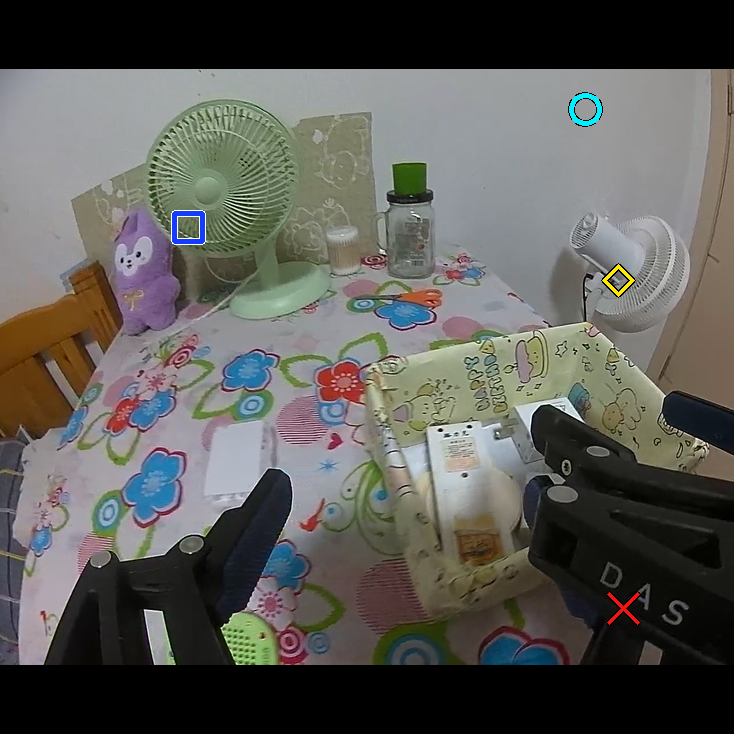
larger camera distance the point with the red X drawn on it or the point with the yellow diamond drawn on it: The point with the yellow diamond drawn on it
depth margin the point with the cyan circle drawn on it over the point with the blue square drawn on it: 12.6 centimeters
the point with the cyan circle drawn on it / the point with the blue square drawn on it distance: 82.0 centimeters
